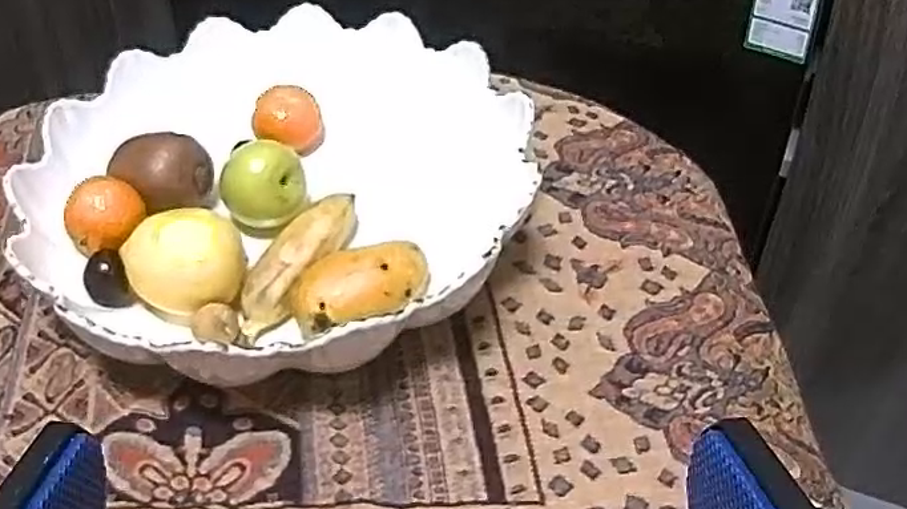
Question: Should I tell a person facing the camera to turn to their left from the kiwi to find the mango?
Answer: yes

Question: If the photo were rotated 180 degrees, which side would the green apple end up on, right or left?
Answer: right

